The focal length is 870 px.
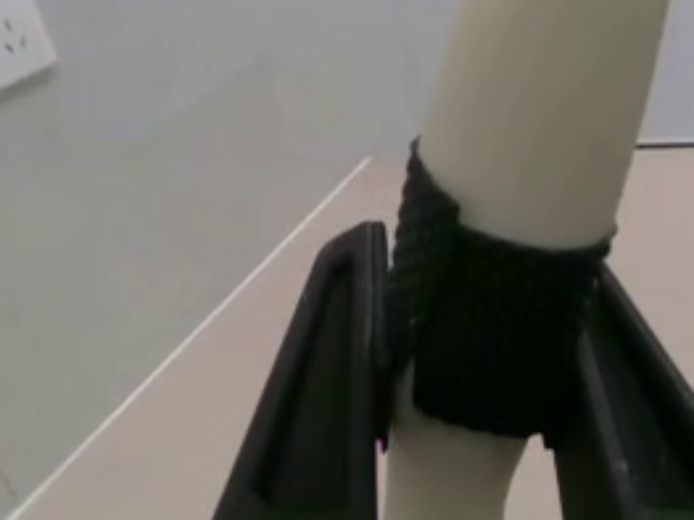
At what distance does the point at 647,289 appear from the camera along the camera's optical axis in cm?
69.8

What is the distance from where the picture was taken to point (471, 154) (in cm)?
7.8

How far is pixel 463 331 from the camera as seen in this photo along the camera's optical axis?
0.084m

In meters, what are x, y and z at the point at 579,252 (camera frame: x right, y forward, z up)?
(0.022, 0.080, 0.001)

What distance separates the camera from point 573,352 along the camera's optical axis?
8.8 centimetres

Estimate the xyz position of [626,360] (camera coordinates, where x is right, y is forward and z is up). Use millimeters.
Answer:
(30, 89, -11)

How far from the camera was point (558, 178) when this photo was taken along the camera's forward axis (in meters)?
0.077

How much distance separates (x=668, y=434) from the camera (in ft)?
0.259

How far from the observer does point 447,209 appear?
0.263 ft

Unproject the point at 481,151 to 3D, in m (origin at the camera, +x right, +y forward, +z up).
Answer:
(0.012, 0.077, 0.010)

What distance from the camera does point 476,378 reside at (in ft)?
0.284

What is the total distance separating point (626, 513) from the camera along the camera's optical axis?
6.9 cm
